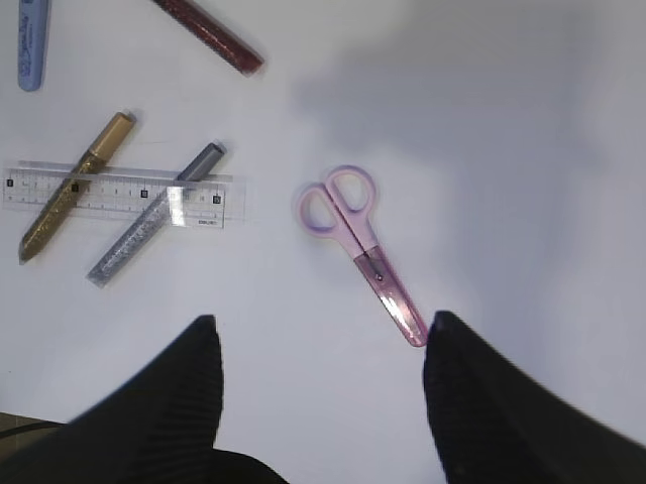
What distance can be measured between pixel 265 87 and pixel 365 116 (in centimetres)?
6.8

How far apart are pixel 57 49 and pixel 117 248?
14.4cm

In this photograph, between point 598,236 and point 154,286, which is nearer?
point 598,236

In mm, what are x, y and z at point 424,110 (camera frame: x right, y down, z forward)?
(61, -69, 304)

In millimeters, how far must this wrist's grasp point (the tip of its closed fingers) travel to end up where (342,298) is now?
205

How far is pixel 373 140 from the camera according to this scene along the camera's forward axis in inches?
12.25

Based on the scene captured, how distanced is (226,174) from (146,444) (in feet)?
0.885

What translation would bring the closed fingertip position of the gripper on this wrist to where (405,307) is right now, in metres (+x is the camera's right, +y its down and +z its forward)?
(0.052, 0.028, 0.192)

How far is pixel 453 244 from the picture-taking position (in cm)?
30.8

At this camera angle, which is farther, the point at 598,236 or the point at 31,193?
the point at 31,193

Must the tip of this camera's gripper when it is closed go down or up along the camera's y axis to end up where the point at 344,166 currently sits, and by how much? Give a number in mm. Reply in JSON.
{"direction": "up", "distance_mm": 61}

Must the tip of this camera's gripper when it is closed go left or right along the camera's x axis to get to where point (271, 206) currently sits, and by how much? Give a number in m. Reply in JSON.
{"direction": "left", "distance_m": 0.035}

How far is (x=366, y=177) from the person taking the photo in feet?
1.018

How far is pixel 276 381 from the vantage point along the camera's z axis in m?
0.338

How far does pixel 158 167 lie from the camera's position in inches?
13.35

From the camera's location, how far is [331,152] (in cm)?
31.7

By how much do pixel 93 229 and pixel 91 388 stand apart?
117 mm

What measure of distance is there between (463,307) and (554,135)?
0.116 metres

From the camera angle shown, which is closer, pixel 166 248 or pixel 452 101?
pixel 452 101

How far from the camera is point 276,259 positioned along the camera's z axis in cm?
33.0

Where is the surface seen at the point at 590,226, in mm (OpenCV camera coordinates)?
(156, 2, 293)

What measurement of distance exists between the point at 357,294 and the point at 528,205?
118 millimetres

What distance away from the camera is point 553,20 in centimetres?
28.7

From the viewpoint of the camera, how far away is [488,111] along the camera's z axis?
0.975 feet

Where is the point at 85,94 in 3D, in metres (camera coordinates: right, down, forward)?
(-0.165, -0.089, 0.344)
